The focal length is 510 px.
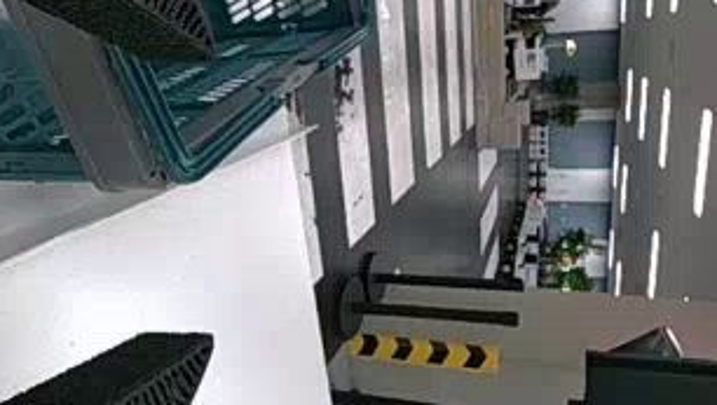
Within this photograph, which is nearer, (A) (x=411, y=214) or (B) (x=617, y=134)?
(A) (x=411, y=214)

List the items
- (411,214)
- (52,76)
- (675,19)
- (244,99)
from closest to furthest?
(52,76) < (244,99) < (411,214) < (675,19)

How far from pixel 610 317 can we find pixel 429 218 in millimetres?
1931

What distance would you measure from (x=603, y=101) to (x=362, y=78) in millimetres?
12640

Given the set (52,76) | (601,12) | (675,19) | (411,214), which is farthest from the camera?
(601,12)

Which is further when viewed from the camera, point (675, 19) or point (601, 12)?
point (601, 12)

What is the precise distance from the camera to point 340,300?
2.609 metres

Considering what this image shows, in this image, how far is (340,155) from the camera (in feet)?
8.588

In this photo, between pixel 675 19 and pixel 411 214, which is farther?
pixel 675 19

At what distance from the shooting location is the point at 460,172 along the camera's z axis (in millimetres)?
5631

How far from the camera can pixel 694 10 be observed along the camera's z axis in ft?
19.717

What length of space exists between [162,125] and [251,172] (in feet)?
1.132

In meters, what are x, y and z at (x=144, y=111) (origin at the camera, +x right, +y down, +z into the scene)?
(-0.089, -0.038, 0.219)

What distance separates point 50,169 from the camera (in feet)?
0.828

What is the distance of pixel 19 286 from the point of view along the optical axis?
33.9cm

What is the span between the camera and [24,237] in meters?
0.342

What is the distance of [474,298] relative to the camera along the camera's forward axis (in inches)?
126.72

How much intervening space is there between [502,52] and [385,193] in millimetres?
4962

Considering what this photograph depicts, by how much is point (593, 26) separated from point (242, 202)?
48.905 ft

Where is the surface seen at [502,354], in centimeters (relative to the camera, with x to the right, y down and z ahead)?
(72.4, 76.4, 249.9)

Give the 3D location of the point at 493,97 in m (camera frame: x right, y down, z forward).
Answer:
(1.878, -1.467, 6.916)

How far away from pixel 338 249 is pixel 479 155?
4595 millimetres

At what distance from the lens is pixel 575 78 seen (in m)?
13.357
